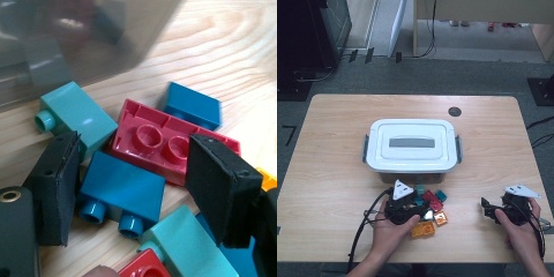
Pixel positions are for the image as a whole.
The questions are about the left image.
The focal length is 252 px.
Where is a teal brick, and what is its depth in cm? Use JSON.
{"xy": [77, 115], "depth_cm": 9.9}
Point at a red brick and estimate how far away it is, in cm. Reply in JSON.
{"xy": [156, 148], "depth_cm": 10.1}
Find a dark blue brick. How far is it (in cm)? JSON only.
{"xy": [122, 187], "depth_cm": 9.0}
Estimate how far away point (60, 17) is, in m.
0.091
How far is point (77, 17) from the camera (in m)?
0.095
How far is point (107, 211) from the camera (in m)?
0.090
